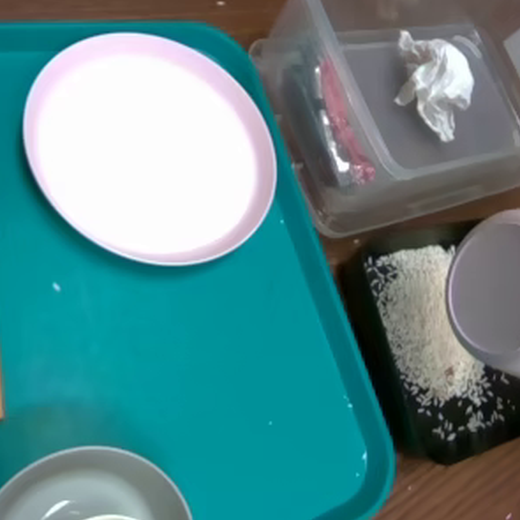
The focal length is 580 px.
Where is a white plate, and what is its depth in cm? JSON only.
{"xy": [147, 134], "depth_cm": 43.0}
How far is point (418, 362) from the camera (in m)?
0.485
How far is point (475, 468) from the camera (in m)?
0.481
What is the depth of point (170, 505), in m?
0.335
